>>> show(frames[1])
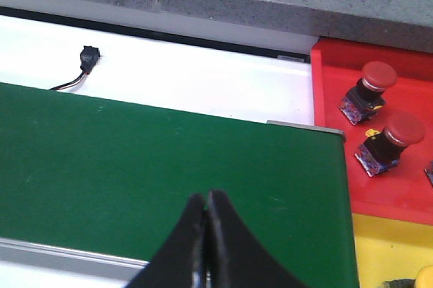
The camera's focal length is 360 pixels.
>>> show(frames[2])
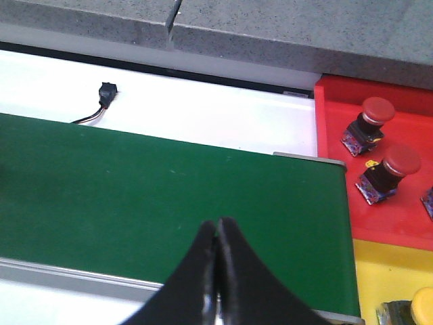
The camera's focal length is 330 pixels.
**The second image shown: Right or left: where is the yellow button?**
right

